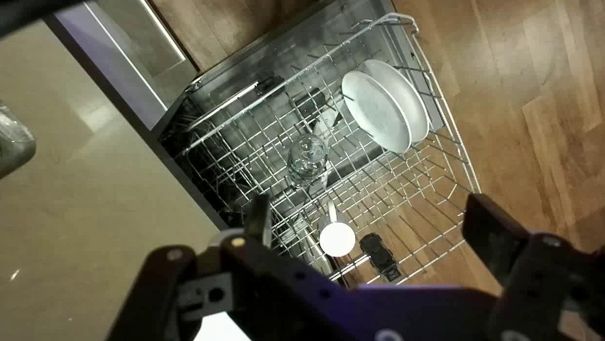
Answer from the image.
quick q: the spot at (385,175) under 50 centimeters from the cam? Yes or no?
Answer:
no
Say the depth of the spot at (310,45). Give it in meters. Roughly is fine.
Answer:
Roughly 1.04 meters.
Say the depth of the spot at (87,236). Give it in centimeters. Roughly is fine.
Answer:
Looks like 47 centimeters.
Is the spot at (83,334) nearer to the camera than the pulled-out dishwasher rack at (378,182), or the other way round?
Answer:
The spot at (83,334) is in front.
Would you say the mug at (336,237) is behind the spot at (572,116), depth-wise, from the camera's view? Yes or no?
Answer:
no
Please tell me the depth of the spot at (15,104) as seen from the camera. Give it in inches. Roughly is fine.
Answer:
That's 16 inches.
